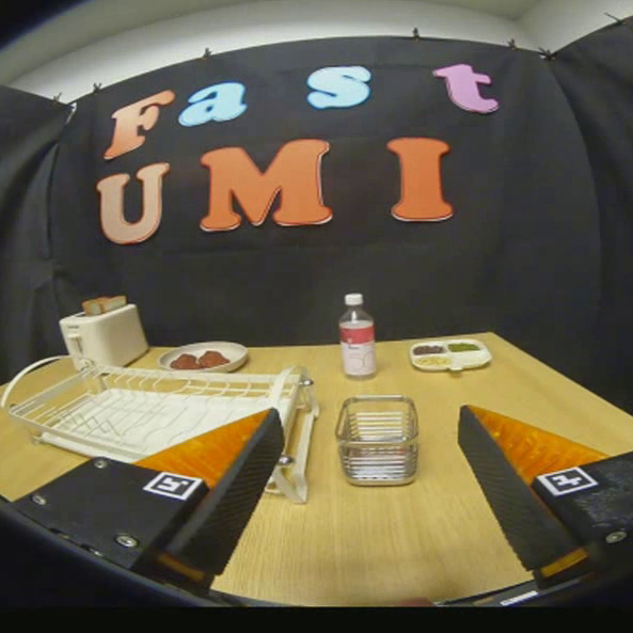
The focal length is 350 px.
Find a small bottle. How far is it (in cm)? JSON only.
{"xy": [358, 336], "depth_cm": 58.2}
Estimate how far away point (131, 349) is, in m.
0.68
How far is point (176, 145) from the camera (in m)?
0.82
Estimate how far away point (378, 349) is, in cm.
76.5
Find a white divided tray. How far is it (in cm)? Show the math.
Position in the image: (450, 354)
Edges: (410, 355), (491, 355)
Apparent size = 491 - 410 = 81 px
Physical size ≈ 16.1 cm
Depth = focal length * physical size / apparent size = 350 * 16.1 / 81 = 69.6 cm
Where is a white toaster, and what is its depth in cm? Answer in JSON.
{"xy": [104, 332], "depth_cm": 58.2}
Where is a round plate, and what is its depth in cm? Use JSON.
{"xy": [204, 357], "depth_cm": 69.4}
